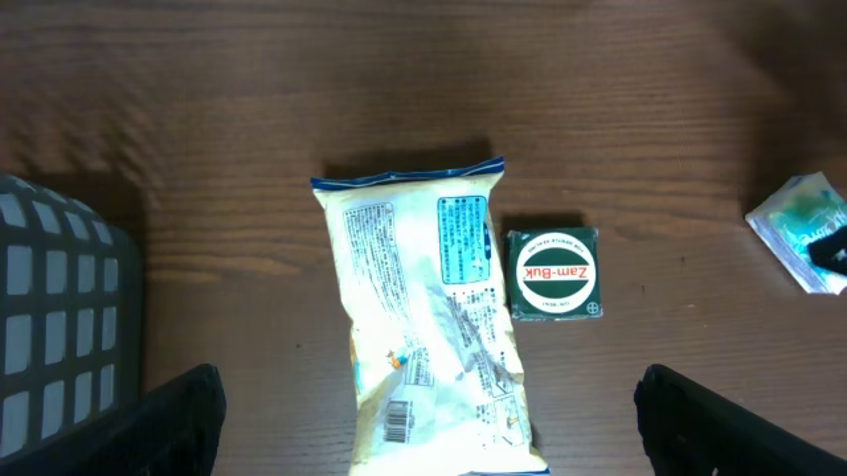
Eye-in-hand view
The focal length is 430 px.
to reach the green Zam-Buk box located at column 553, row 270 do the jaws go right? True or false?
true

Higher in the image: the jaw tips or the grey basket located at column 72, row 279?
the grey basket located at column 72, row 279

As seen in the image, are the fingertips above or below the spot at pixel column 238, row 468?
above

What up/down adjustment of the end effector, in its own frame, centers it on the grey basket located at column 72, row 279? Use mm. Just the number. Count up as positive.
-52

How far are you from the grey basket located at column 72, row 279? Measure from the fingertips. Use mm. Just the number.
241

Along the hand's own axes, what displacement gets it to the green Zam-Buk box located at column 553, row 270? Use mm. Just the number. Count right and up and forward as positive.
88, -79, 187

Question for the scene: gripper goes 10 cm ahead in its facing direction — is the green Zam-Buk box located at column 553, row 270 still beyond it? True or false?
true

